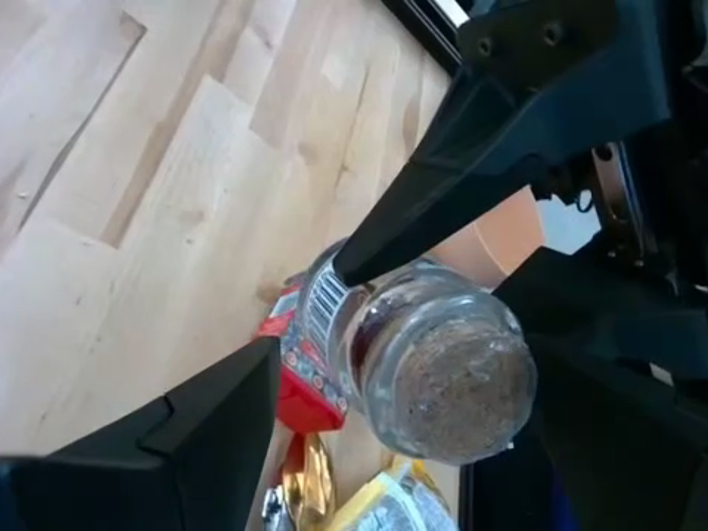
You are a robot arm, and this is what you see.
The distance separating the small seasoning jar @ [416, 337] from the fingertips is 2.1 centimeters.
